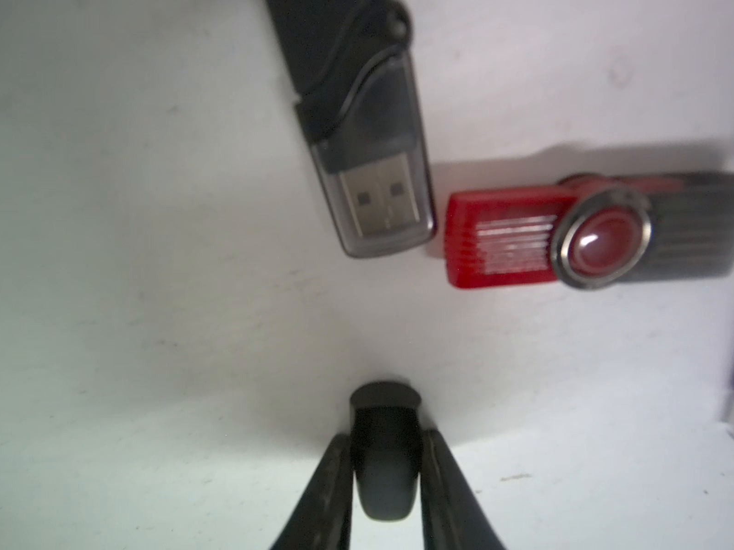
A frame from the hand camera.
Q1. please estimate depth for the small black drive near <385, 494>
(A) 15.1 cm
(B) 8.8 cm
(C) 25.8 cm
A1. (B) 8.8 cm

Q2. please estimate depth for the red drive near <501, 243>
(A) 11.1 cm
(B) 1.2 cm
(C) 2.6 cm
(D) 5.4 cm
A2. (D) 5.4 cm

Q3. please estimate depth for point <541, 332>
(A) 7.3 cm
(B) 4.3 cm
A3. (A) 7.3 cm

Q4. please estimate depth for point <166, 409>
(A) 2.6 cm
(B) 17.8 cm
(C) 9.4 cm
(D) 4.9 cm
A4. (C) 9.4 cm

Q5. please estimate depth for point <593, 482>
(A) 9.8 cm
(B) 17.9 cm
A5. (A) 9.8 cm

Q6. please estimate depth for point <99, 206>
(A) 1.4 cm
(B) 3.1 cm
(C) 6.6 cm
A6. (C) 6.6 cm

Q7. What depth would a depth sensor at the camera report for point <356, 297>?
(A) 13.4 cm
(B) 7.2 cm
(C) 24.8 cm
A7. (B) 7.2 cm

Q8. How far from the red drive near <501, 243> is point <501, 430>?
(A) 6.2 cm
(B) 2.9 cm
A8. (A) 6.2 cm

